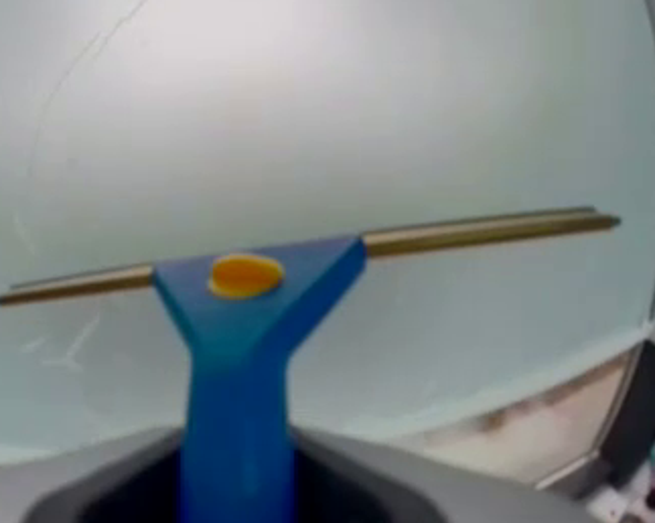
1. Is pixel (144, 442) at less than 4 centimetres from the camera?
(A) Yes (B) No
B
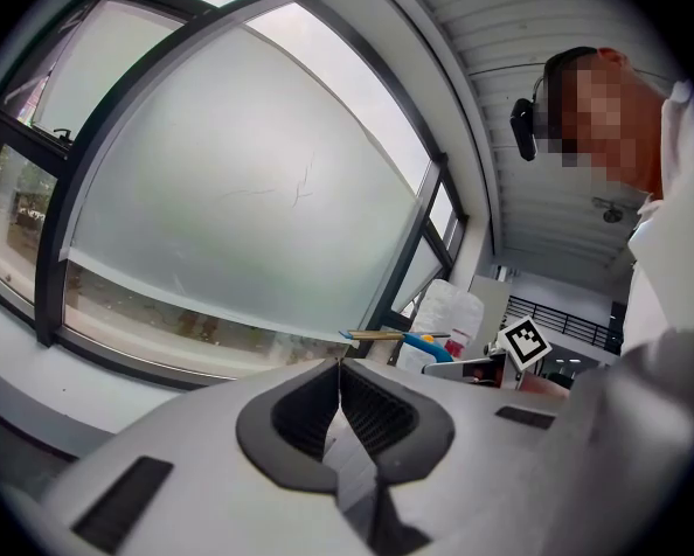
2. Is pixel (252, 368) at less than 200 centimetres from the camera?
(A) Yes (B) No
A
